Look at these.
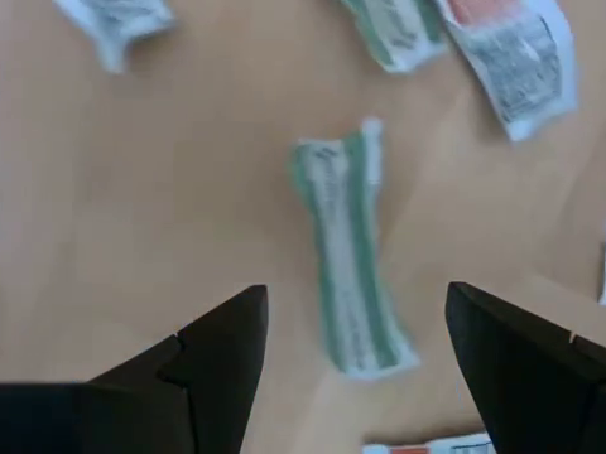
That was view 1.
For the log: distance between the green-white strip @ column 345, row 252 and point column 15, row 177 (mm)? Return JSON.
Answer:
{"result_mm": 114}
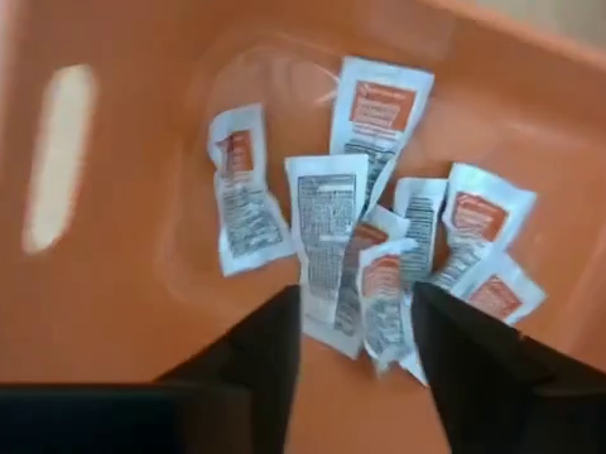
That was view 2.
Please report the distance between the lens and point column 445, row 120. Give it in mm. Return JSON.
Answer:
{"result_mm": 151}
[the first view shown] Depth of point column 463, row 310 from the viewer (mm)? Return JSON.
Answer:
{"result_mm": 93}
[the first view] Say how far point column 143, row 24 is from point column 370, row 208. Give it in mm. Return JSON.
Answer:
{"result_mm": 90}
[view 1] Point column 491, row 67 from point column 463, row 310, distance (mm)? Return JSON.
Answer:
{"result_mm": 75}
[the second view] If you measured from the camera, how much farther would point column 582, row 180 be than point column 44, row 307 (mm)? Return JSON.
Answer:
{"result_mm": 40}
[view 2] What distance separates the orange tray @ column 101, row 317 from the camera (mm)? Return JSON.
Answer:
{"result_mm": 136}
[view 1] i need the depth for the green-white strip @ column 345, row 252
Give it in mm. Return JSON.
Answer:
{"result_mm": 137}
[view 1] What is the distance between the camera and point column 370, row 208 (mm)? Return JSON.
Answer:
{"result_mm": 133}
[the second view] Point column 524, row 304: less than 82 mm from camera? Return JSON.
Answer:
{"result": false}
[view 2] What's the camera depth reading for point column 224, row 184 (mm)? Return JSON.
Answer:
{"result_mm": 161}
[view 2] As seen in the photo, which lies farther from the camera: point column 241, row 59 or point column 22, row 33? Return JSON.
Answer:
{"result": "point column 241, row 59"}
